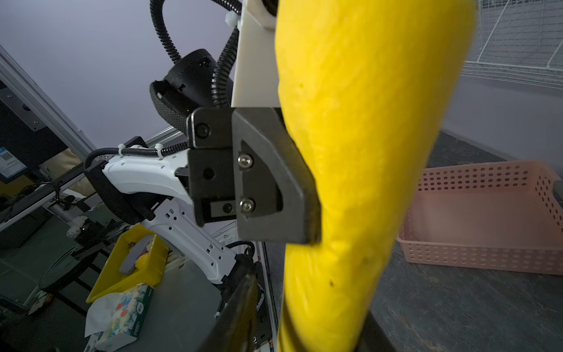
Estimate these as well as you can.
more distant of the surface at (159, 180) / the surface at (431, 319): surface at (431, 319)
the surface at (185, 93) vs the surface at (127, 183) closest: surface at (185, 93)
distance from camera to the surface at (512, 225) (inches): 17.8
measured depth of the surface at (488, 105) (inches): 22.6
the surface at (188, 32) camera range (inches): 22.4
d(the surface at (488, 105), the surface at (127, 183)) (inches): 33.9
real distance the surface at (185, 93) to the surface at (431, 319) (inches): 20.6
